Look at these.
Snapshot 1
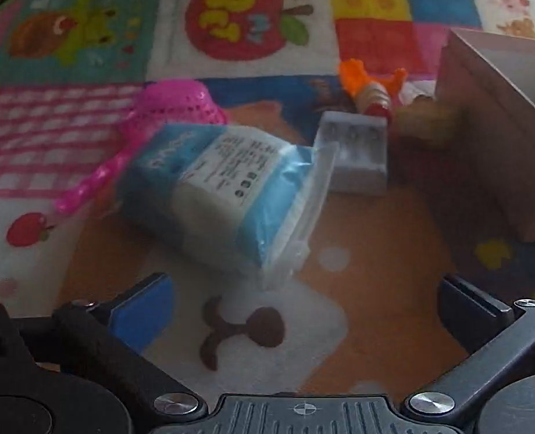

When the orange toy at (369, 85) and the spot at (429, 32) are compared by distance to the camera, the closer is the orange toy at (369, 85).
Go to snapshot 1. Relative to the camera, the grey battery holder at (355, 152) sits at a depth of 28cm.
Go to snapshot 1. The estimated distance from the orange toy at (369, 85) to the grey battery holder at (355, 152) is 8cm.
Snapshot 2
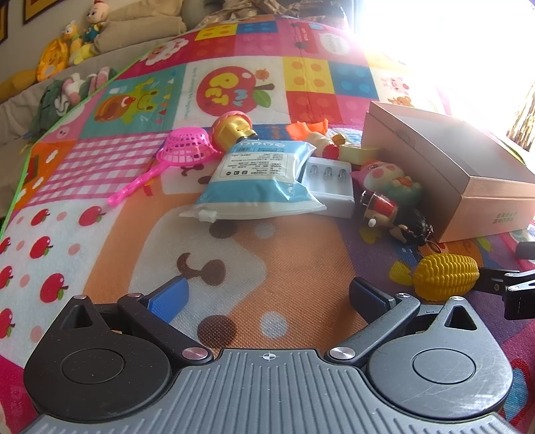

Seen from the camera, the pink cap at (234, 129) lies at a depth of 26cm.
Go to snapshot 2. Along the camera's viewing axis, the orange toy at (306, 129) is 30cm out.
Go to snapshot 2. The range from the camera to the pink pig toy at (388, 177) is 20cm.
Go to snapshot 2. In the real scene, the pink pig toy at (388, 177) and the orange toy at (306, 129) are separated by 14cm, point to point.
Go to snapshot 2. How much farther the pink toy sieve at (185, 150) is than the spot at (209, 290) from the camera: 13cm.
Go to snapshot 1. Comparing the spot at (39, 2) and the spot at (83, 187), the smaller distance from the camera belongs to the spot at (83, 187).
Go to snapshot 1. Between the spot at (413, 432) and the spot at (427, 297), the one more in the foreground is the spot at (413, 432).
